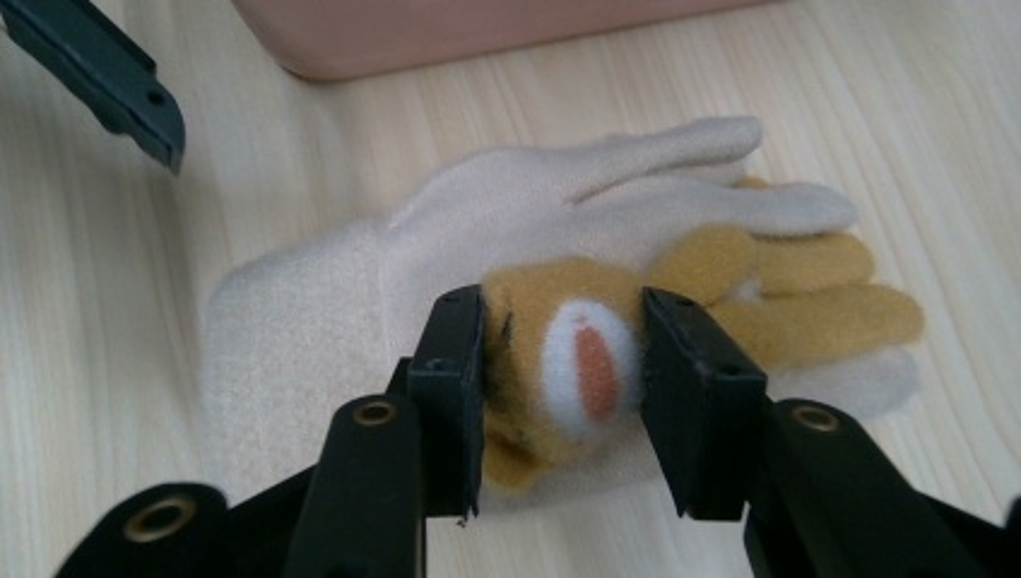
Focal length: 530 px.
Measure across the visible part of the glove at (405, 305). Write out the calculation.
True span: about 13.9 cm
Opposite edges: (203, 396), (755, 148)
Apparent span = sqrt((755 - 203)^2 + (396 - 148)^2) = 605 px
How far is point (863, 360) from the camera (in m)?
0.11
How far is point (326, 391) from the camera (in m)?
0.10
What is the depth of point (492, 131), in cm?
20.5
